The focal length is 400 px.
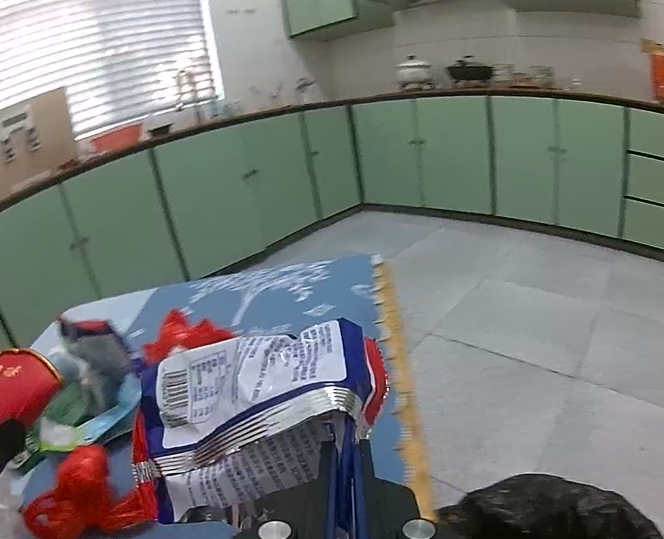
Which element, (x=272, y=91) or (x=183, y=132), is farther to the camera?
(x=272, y=91)

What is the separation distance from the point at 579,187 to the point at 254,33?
7.543 ft

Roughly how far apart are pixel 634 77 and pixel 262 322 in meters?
2.54

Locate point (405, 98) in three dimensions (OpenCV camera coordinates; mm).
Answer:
(420, -1043, 2240)

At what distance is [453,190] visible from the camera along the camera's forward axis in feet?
7.49

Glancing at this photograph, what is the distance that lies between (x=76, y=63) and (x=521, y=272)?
2493 mm

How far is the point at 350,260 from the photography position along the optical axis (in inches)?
21.78

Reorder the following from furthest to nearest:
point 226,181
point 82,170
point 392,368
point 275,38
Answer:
point 275,38 → point 226,181 → point 82,170 → point 392,368

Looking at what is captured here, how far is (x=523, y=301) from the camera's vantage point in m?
1.37

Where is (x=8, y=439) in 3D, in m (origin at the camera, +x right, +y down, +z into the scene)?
(-0.150, 0.067, 0.127)

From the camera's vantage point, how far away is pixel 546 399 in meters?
0.90

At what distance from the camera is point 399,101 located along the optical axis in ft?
7.47

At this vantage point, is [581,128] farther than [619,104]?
Yes

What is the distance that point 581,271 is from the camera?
1.54 m

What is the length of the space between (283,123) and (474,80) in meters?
1.16

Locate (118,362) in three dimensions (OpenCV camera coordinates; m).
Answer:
(-0.192, 0.075, 0.317)

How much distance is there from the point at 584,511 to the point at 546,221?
191.3cm

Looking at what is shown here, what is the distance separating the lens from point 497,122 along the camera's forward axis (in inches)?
75.99

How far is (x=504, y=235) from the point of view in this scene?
6.602ft

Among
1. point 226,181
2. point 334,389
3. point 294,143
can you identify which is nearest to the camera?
point 334,389

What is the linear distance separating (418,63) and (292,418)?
8.791 ft

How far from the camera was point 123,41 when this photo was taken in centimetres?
185.1

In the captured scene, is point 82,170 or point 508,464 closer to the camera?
point 508,464
